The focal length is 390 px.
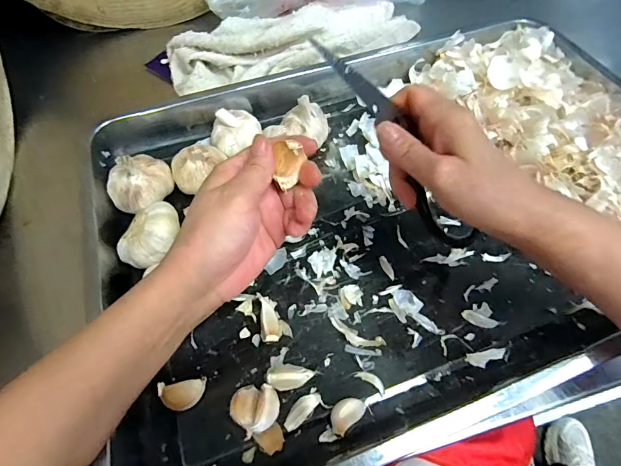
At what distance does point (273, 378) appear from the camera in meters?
0.316

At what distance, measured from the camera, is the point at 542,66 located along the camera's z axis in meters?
0.457

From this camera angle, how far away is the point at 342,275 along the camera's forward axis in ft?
1.239

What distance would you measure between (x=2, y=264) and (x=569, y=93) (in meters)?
0.655

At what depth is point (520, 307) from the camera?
1.182ft

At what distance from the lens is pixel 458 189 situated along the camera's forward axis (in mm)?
238

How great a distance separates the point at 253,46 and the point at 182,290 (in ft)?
1.127

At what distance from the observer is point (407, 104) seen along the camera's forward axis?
0.893 feet

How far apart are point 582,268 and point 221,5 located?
1.735 feet

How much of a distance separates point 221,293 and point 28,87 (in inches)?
17.31

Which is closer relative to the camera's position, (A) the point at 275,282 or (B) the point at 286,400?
(B) the point at 286,400

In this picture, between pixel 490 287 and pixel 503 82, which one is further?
pixel 503 82

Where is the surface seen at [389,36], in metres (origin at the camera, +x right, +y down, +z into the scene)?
(0.109, -0.272, 0.522)

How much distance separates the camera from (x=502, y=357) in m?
0.338

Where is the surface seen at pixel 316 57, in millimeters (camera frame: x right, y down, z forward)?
(8, -227, 487)

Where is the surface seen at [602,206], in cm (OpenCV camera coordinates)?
(27.3, -2.6, 37.1)

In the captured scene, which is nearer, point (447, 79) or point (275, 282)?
point (275, 282)

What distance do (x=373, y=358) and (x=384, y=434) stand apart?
0.178 ft

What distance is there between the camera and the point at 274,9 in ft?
1.722

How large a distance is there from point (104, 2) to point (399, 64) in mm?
415

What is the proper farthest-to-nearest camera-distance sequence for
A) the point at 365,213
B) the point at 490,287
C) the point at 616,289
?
the point at 365,213, the point at 490,287, the point at 616,289

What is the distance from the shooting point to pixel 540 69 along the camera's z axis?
1.493 feet

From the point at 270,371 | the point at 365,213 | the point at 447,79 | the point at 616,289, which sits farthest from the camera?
the point at 447,79
